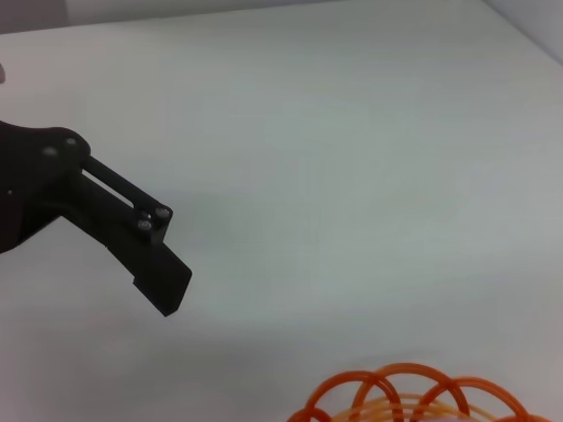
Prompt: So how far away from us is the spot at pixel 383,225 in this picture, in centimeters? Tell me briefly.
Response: About 39.6cm from the camera.

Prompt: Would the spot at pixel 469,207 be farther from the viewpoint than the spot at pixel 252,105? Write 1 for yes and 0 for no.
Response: 0

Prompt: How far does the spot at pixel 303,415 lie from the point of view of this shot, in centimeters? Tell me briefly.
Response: 24.8cm, roughly.

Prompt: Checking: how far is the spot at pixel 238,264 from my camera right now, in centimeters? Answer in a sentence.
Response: The depth is 37.1cm.

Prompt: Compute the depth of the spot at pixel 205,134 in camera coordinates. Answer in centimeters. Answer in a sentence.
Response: I'd say 47.6cm.

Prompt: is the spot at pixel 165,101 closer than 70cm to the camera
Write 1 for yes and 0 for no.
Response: 1

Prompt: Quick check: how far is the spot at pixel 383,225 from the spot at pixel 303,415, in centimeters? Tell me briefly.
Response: ~17.1cm

